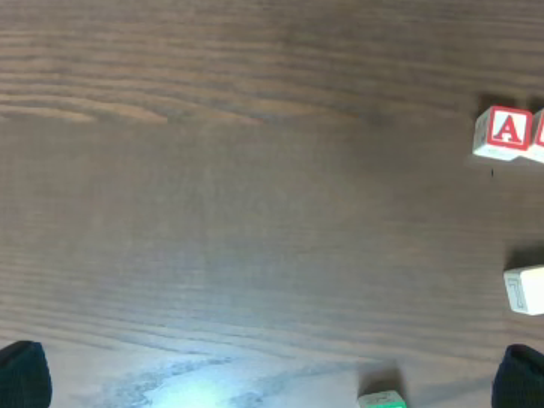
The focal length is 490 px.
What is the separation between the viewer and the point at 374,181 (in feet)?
1.235

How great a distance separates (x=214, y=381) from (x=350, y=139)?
0.211 meters

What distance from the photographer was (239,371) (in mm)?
363

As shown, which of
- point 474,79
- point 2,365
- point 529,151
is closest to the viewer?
point 2,365

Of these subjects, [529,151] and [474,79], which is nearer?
[529,151]

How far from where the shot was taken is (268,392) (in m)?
0.360

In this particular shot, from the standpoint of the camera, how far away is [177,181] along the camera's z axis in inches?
15.13

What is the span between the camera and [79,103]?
397 mm

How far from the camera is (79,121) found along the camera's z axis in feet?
1.296

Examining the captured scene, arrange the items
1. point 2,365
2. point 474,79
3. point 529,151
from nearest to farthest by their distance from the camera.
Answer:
point 2,365 < point 529,151 < point 474,79

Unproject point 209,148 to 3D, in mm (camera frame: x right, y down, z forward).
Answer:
(-50, -44, 386)

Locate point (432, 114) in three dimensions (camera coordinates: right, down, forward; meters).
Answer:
(0.126, -0.071, 0.381)

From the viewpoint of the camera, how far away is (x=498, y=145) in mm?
345

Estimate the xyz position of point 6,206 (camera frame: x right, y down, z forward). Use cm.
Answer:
(-21.5, 0.2, 38.9)

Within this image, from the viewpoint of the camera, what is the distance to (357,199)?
0.375 metres

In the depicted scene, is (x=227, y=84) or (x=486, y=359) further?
(x=227, y=84)

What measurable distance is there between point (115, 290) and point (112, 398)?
8.0cm

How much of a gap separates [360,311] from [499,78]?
213 mm

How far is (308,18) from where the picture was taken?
39.7 centimetres

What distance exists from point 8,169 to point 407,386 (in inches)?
13.98

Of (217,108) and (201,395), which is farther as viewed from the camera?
(217,108)

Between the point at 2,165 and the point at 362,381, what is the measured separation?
0.332 meters

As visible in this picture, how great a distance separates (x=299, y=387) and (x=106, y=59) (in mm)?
304
